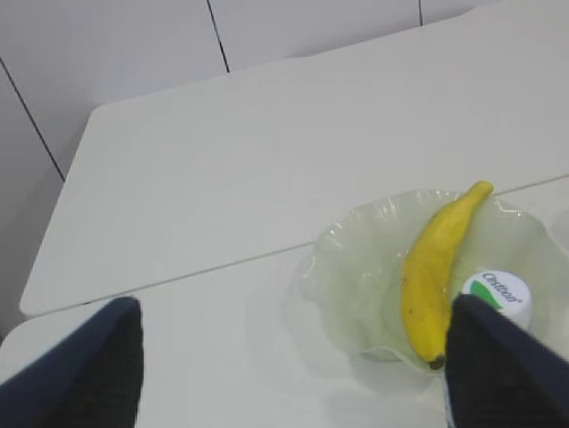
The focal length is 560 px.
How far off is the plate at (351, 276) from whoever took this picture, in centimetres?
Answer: Roughly 53.3 centimetres from the viewpoint.
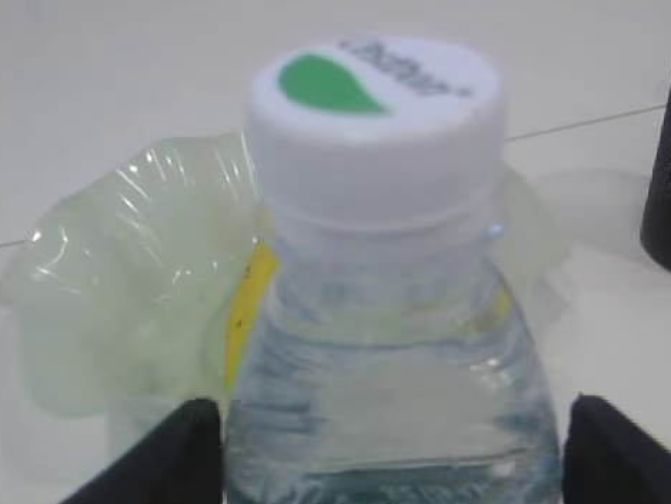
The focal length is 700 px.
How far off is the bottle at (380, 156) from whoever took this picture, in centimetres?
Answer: Roughly 7.5 centimetres from the viewpoint.
